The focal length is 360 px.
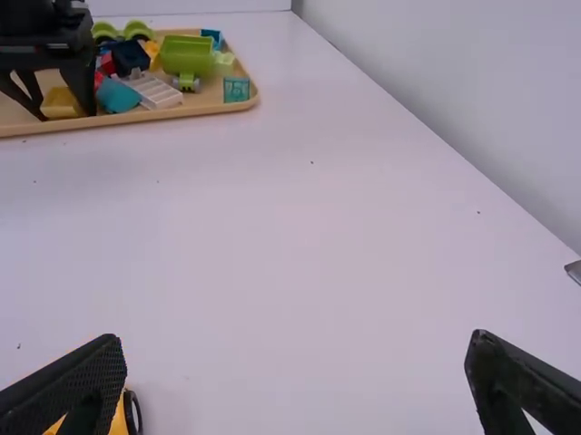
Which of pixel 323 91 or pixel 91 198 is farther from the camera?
pixel 323 91

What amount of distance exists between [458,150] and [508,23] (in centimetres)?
14.6

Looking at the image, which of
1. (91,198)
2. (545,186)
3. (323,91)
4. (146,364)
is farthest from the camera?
(323,91)

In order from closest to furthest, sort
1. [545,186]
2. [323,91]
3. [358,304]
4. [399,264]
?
[358,304]
[399,264]
[545,186]
[323,91]

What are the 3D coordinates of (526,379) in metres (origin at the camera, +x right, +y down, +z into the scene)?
(0.047, 0.032, 0.070)

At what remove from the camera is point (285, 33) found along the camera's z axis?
2.204 ft

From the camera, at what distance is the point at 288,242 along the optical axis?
0.301m

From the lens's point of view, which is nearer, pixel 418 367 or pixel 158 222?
pixel 418 367

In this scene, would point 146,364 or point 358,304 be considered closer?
point 146,364

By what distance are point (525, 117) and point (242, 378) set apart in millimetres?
375

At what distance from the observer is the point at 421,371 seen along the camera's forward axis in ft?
0.761

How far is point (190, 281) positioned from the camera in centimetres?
26.6

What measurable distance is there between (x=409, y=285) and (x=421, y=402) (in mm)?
89

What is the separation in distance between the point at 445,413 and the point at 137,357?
0.193 meters

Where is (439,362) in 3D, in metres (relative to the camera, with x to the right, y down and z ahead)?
(0.100, 0.095, 0.238)

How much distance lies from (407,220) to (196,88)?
314 mm

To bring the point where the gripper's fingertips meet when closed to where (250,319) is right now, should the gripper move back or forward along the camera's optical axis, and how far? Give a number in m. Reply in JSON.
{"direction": "forward", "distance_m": 0.153}

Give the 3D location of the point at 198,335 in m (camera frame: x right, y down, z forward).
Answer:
(-0.062, 0.076, 0.236)

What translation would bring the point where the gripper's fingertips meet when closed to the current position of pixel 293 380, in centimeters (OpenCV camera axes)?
(0.1, 6.4, 12.6)

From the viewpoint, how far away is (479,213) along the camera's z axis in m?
0.350

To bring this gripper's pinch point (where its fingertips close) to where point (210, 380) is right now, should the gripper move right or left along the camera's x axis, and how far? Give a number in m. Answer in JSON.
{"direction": "left", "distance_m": 0.051}

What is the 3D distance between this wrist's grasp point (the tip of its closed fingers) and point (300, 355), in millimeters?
148

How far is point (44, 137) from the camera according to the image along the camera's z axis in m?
0.376

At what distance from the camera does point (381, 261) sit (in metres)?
0.296

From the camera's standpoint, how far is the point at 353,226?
321mm

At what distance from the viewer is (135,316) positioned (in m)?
0.241

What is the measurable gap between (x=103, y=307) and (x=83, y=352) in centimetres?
18.7
